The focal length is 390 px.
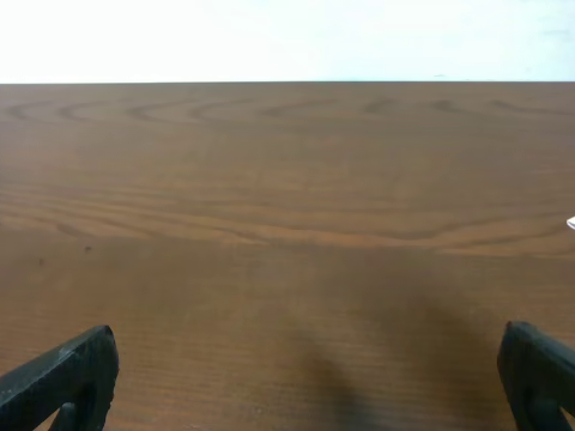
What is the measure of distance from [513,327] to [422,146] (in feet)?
1.219

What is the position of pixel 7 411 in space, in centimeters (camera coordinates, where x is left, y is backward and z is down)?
(4.5, -6.4, 3.1)

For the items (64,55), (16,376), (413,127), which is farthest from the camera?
(64,55)

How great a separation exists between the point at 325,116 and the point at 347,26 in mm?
145

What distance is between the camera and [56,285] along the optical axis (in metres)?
0.320

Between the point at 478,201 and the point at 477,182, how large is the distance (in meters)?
0.031

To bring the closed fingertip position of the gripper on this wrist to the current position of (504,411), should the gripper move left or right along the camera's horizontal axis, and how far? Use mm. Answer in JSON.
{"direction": "right", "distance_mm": 121}

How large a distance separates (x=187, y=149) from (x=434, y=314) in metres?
0.333

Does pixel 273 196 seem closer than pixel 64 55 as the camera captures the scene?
Yes

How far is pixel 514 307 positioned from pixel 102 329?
0.271 m

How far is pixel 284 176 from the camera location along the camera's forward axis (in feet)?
1.342

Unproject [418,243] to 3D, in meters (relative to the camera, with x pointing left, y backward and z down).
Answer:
(-0.110, -0.320, 0.023)

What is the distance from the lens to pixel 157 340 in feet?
0.897

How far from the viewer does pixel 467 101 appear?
0.506 metres

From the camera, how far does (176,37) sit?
1.929ft

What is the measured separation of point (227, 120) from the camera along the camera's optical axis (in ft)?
1.698

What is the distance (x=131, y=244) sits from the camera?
0.350 metres

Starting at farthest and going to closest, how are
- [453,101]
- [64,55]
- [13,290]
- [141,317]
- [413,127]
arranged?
[64,55] > [453,101] > [413,127] > [13,290] > [141,317]

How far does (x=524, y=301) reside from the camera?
0.269 meters

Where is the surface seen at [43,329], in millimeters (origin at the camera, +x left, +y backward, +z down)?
(177, -289, 83)

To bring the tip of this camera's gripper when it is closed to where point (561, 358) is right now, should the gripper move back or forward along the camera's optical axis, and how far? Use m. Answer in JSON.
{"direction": "back", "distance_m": 0.023}

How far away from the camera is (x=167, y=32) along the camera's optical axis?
23.09 inches

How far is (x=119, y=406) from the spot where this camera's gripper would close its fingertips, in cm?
19.9

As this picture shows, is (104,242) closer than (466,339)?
No

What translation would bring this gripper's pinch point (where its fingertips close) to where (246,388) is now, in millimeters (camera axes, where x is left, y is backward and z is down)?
(29, -147, 73)

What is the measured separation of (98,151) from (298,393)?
0.389 m

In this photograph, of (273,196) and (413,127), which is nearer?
(273,196)
